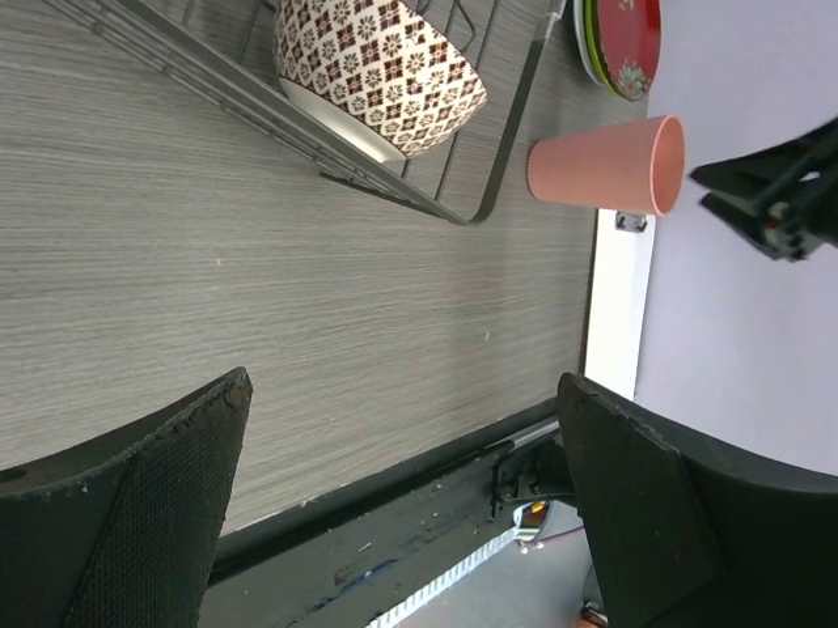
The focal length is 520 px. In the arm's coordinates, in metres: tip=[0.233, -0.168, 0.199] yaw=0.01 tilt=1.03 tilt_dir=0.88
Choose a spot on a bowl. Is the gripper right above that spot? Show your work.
Bowl: pixel (364, 66)
Where the gripper would land: (156, 311)
Gap right in the picture: about 0.051 m
Gap up in the picture: about 0.112 m
Picture right, in the arm's axes = (cos(yaw), sin(yaw)) = (cos(0.01), sin(0.01)) = (1.000, 0.010)
Picture up, in the arm's axes = (-sin(yaw), cos(yaw)) = (-0.010, 1.000)
Move = gap right * picture right + gap up * picture up = 0.051 * (1.000, 0.010) + 0.112 * (-0.010, 1.000) = (0.050, 0.113) m
Goal = tip + move = (0.233, -0.168) + (0.050, 0.113) = (0.283, -0.055) m
Distance to move = sqrt(0.050^2 + 0.113^2) = 0.124 m
Lined up (within 0.02 m)? 0.124 >= 0.02, so no
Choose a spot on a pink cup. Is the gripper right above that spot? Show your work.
Pink cup: pixel (623, 166)
Where the gripper would land: (156, 311)
Gap right in the picture: about 0.348 m
Gap up in the picture: about 0.099 m
Picture right, in the arm's axes = (cos(yaw), sin(yaw)) = (cos(0.01), sin(0.01)) = (1.000, 0.010)
Picture up, in the arm's axes = (-sin(yaw), cos(yaw)) = (-0.010, 1.000)
Move = gap right * picture right + gap up * picture up = 0.348 * (1.000, 0.010) + 0.099 * (-0.010, 1.000) = (0.347, 0.102) m
Goal = tip + move = (0.233, -0.168) + (0.347, 0.102) = (0.580, -0.066) m
Distance to move = sqrt(0.347^2 + 0.102^2) = 0.362 m
Lined up (within 0.02 m)? 0.362 >= 0.02, so no
